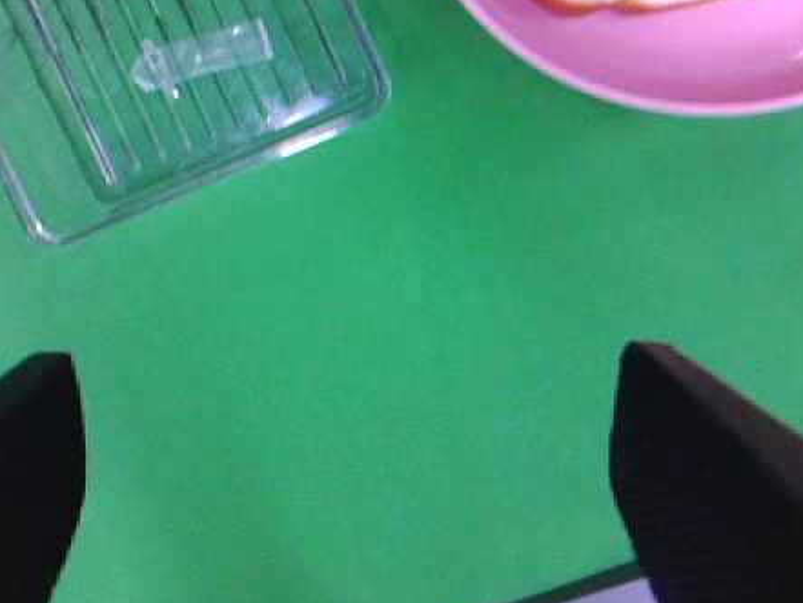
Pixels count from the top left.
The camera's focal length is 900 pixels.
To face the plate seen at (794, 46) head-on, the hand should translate 0.161 metres to the right and 0.002 metres up.
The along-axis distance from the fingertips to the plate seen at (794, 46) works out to 0.209 metres.
